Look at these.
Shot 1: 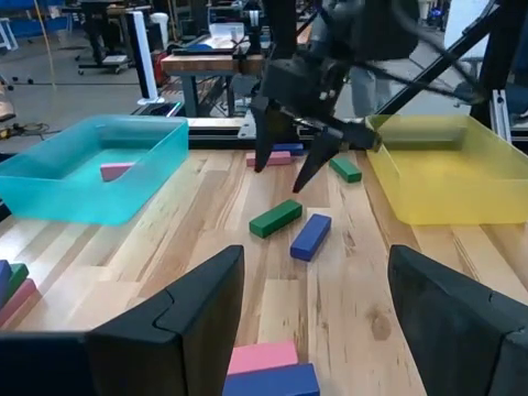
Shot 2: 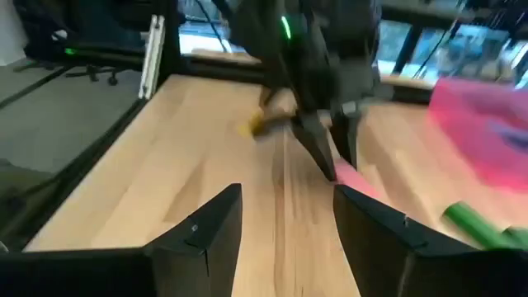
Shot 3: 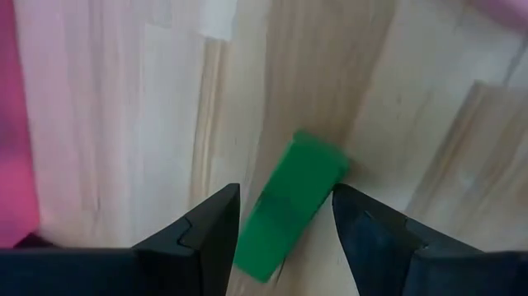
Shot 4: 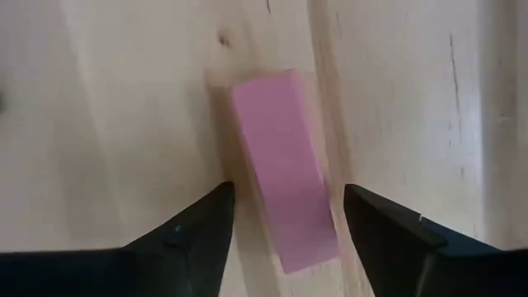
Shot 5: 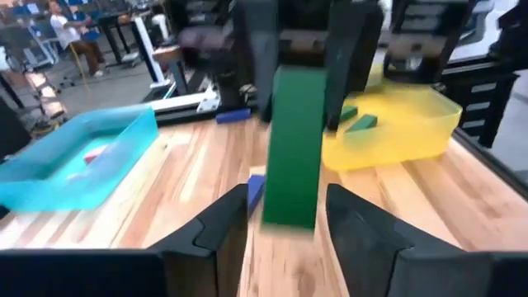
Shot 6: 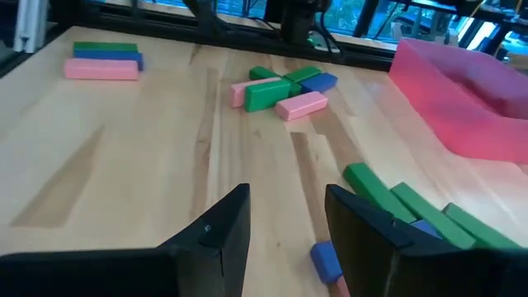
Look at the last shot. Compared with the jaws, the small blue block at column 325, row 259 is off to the right.
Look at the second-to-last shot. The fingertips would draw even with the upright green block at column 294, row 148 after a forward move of one centimetre.
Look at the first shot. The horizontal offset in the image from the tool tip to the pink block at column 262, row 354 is three centimetres left.
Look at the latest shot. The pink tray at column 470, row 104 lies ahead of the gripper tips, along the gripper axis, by twenty-two centimetres.
